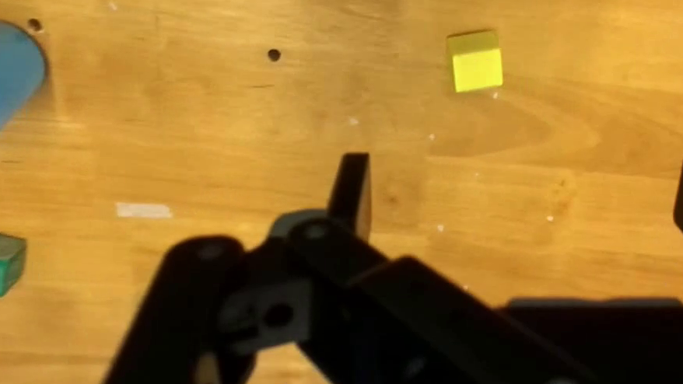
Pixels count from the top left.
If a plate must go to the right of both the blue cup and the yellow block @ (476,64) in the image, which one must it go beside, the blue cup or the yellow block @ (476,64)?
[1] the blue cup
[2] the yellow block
[2] the yellow block
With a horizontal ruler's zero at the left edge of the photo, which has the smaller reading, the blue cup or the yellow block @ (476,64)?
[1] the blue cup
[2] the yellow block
[1] the blue cup
